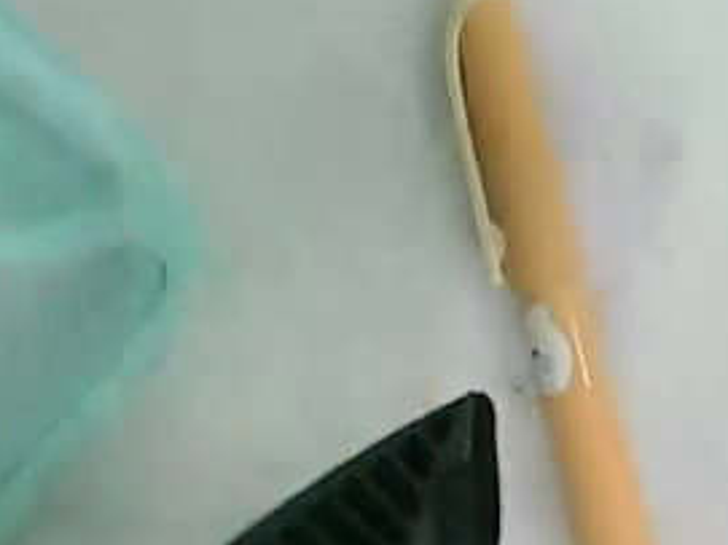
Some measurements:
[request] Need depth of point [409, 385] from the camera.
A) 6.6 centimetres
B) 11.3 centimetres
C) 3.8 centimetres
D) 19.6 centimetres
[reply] D
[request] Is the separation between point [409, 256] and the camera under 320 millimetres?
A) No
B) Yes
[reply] B
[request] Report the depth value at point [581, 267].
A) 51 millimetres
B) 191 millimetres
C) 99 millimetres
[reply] B
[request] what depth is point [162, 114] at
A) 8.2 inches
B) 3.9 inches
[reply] A
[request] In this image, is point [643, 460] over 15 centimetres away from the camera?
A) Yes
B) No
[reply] A
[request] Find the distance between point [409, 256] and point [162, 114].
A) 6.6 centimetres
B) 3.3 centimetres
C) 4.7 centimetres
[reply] C
